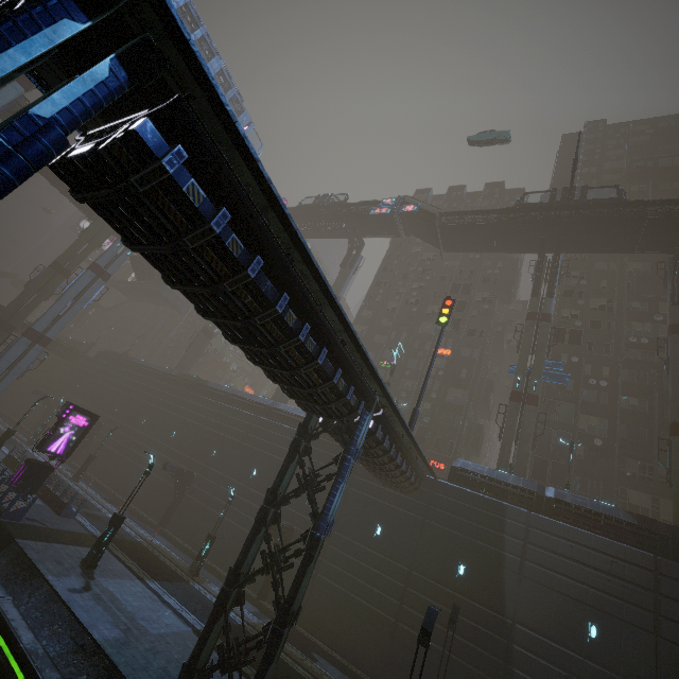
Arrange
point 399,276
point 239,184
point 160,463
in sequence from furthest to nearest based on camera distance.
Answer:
point 399,276 > point 160,463 > point 239,184

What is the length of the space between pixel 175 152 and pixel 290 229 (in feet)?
9.47

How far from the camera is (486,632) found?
1897 centimetres

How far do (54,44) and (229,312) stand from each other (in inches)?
224

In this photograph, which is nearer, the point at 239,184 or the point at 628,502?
the point at 239,184

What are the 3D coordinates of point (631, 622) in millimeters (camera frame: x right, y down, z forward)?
(14851, 14366, 17250)

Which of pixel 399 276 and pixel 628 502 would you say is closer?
pixel 628 502

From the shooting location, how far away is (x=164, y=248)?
7.27 m

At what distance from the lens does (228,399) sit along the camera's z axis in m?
36.9

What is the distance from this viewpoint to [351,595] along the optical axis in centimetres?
2225

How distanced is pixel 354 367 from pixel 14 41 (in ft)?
35.5

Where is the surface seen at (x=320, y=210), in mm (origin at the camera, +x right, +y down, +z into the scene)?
(-2657, -18450, 48594)

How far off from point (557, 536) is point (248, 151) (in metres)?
25.3

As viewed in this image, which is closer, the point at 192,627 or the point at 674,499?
the point at 192,627

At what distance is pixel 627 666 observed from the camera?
655 inches

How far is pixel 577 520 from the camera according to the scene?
2091 centimetres

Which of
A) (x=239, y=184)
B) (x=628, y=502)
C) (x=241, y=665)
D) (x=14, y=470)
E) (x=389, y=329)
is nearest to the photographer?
(x=239, y=184)

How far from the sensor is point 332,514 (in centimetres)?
1336

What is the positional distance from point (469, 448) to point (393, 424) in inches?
994

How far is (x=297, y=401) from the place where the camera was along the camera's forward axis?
14.4 metres

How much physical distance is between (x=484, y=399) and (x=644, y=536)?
71.5 feet

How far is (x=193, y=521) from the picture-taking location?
29.8m

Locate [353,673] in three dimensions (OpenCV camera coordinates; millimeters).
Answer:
(815, 18981, 19312)
